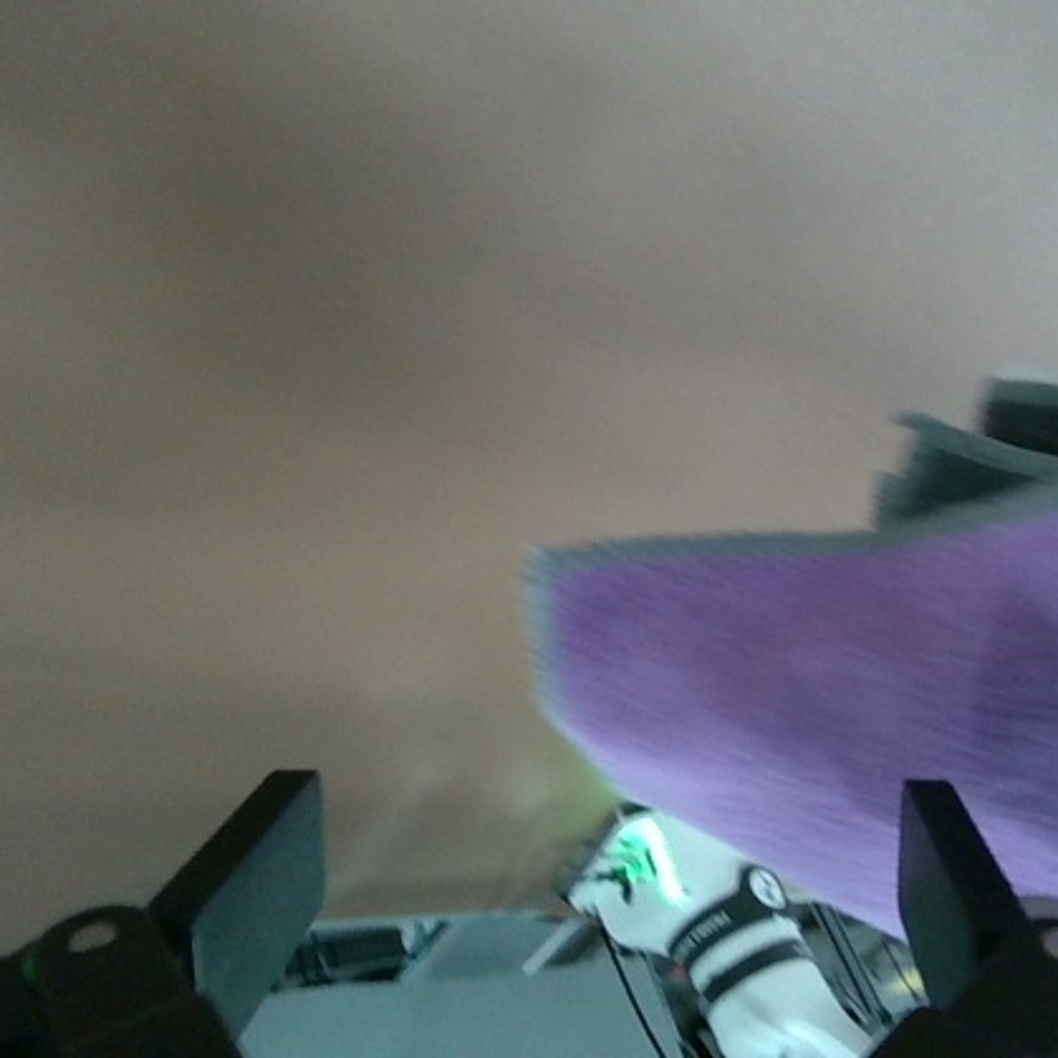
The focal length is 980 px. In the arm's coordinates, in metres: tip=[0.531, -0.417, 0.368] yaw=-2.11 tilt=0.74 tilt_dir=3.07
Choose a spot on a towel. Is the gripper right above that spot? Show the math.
Towel: at (996, 683)
Where the gripper would land: (312, 77)
Error right in the image ≈ 0.075 m
Error up in the image ≈ 0.004 m
Image right, in the arm's axes = (cos(yaw), sin(yaw)) = (cos(-2.11), sin(-2.11)) = (-0.513, -0.858)
Image up, in the arm's axes = (-sin(yaw), cos(yaw)) = (0.858, -0.513)
Move = error right · image right + error up · image up = 0.075 · (-0.513, -0.858) + 0.004 · (0.858, -0.513) = (-0.035, -0.066) m
Target = tip + move = (0.531, -0.417) + (-0.035, -0.066) = (0.496, -0.483) m
Length of the move = √((-0.035)² + (-0.066)²) = 0.075 m
Lined up (within 0.02 m)? 0.075 ≥ 0.02, so no
